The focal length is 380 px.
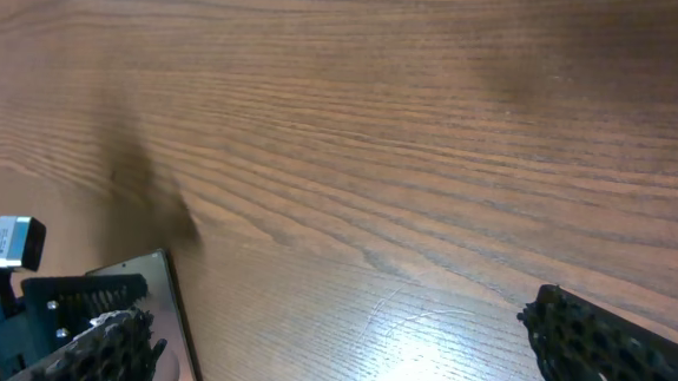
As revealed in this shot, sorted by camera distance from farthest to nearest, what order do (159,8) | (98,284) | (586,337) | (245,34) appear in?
(159,8)
(245,34)
(98,284)
(586,337)

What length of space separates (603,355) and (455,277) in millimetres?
184

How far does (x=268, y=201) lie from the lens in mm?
319

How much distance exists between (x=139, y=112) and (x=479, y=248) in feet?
1.18

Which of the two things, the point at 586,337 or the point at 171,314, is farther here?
the point at 171,314

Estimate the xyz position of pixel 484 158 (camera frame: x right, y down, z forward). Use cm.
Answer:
(9.2, -2.0, 24.7)

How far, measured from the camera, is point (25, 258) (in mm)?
294

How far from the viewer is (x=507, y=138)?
0.24 metres

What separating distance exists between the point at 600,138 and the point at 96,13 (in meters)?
0.53

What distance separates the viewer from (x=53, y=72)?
481mm

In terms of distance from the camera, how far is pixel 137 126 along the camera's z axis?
0.40 meters

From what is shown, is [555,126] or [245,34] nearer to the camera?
[555,126]

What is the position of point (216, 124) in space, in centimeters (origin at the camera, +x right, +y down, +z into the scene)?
(-11.3, -6.1, 35.0)

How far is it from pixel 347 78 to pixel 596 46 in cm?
15.8

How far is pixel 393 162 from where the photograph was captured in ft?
0.90

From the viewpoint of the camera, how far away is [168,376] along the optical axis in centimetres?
35.1

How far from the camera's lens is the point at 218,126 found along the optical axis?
348 mm

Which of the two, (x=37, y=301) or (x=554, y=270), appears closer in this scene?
(x=554, y=270)

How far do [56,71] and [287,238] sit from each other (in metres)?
0.41

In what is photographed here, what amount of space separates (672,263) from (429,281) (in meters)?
0.13

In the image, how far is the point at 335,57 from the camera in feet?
0.98

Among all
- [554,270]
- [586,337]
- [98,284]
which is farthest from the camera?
[98,284]

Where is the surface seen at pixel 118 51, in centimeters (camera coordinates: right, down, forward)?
(-25.0, -15.8, 42.2)
